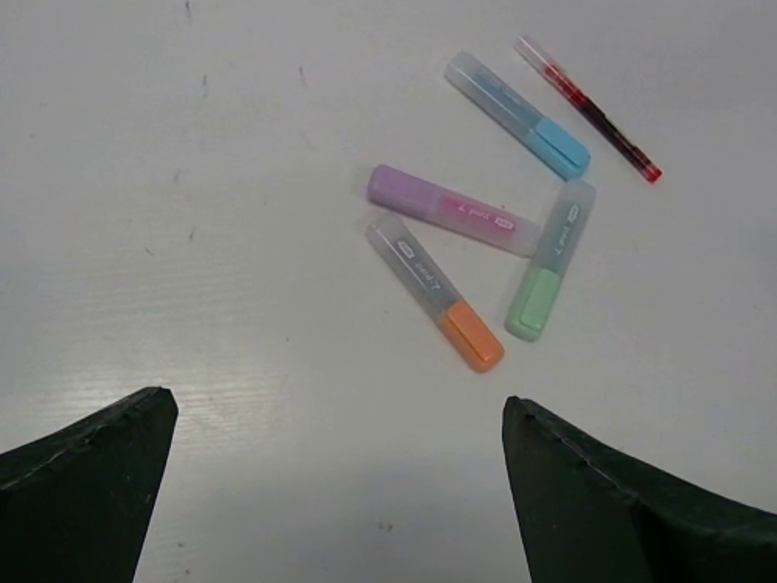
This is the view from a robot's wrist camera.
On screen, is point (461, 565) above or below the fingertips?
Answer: below
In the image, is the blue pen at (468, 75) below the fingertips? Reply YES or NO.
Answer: NO
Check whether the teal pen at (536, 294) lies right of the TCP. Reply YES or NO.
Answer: YES
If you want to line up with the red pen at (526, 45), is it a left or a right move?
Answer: right
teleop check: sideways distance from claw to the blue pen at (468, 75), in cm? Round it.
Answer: 8 centimetres to the right
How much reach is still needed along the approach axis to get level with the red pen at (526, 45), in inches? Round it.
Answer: 14 inches
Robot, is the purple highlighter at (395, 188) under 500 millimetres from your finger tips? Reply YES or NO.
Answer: YES
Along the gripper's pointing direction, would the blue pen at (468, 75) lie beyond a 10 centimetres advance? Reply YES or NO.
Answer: YES
